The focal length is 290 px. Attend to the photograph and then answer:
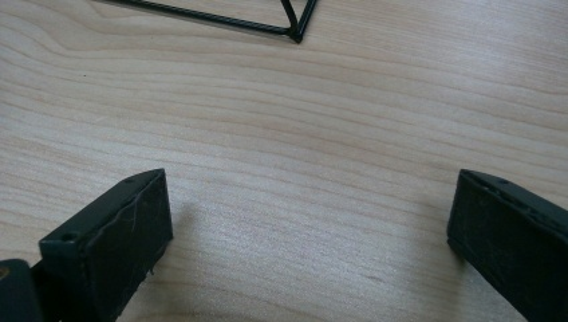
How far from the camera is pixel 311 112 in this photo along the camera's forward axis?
0.118 m

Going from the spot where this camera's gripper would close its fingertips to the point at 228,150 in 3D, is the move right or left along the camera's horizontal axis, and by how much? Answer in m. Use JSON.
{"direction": "left", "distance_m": 0.030}

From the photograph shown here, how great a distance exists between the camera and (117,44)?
0.136 meters

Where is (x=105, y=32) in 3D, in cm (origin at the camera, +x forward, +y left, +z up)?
(14.0, 8.6, 6.2)

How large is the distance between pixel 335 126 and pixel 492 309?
0.077 m

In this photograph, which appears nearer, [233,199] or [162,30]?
[233,199]

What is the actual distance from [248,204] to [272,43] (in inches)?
3.06

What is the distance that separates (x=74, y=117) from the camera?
11.8 cm

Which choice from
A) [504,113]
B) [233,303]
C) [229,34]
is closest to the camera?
[233,303]

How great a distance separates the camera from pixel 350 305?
0.087m

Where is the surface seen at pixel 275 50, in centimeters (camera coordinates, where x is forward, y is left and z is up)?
(13.3, 0.4, 5.1)

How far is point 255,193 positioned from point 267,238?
1.6 cm

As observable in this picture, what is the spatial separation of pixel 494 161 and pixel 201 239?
0.359 feet

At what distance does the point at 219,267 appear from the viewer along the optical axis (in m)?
0.092

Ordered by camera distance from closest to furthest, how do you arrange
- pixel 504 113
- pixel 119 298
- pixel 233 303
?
1. pixel 119 298
2. pixel 233 303
3. pixel 504 113

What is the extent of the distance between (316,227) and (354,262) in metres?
0.016

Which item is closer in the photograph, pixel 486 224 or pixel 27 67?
pixel 486 224

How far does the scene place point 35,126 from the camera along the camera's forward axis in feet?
0.380

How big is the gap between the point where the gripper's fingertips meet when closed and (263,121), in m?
0.028

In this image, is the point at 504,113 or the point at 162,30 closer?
the point at 504,113

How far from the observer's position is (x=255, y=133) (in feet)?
0.373

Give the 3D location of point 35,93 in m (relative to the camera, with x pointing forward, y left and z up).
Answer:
(0.123, 0.106, 0.029)

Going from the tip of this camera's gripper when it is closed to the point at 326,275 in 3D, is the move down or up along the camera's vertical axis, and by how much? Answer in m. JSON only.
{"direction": "down", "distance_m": 0.029}

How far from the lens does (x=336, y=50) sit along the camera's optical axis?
0.436 ft

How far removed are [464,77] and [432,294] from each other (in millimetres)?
92

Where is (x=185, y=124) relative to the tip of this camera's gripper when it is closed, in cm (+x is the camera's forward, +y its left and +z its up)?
(0.3, 4.8, 2.1)

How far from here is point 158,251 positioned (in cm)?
7.7
